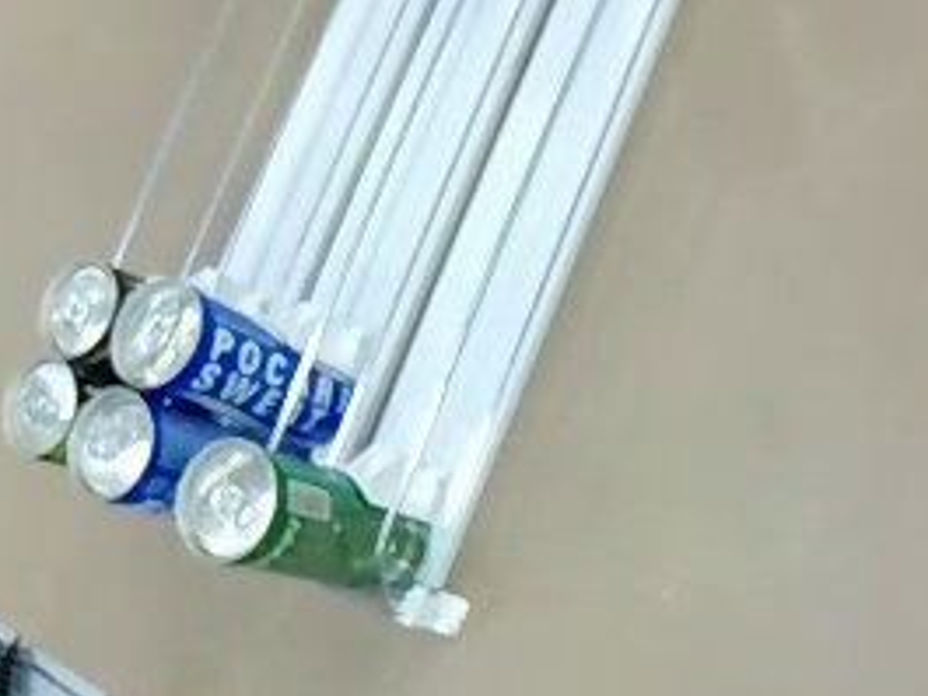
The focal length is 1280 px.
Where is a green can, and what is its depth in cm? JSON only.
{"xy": [267, 512], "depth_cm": 50.9}
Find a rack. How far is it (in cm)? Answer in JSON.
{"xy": [414, 215], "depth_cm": 66.9}
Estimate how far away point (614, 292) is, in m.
0.613
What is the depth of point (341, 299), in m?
0.682
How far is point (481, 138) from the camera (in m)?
0.658
